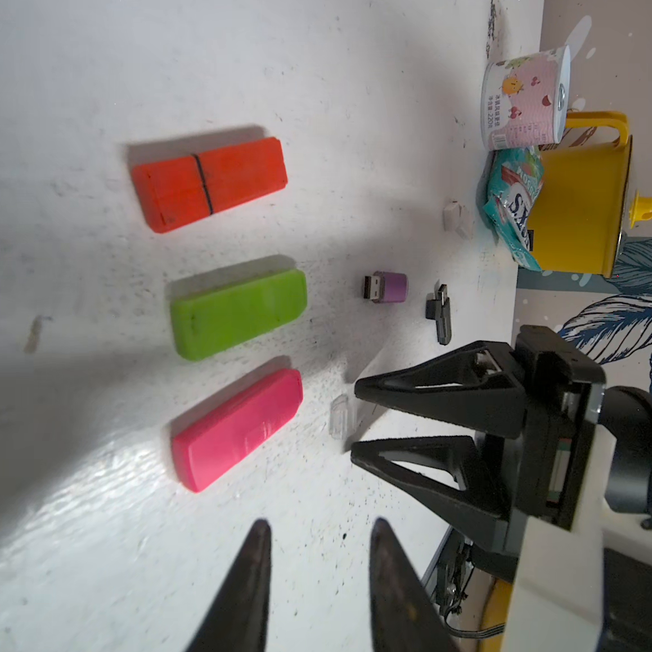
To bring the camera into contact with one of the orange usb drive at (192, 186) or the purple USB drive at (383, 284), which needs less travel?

the orange usb drive

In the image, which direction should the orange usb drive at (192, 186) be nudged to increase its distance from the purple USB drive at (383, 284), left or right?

left

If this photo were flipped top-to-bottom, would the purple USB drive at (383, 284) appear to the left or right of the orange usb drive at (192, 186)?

right

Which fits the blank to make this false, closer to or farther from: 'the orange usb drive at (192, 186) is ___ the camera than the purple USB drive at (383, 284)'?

farther from

